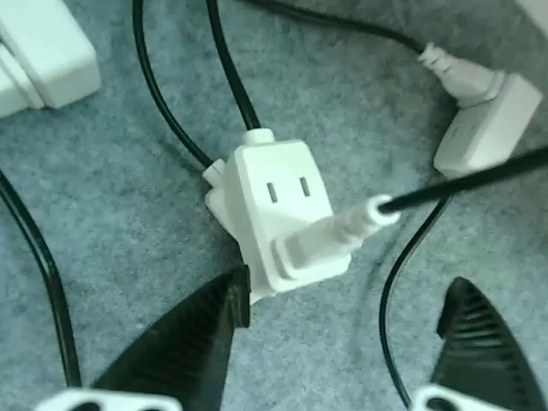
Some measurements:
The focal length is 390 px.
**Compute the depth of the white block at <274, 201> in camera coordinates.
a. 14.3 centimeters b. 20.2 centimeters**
a

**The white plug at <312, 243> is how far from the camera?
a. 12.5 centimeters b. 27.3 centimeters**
a

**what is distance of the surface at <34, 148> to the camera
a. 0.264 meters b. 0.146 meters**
b

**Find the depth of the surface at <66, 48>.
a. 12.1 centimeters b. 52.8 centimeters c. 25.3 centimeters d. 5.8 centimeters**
a

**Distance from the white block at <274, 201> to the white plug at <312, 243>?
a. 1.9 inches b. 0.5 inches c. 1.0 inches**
c

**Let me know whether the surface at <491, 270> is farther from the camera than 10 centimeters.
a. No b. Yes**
b

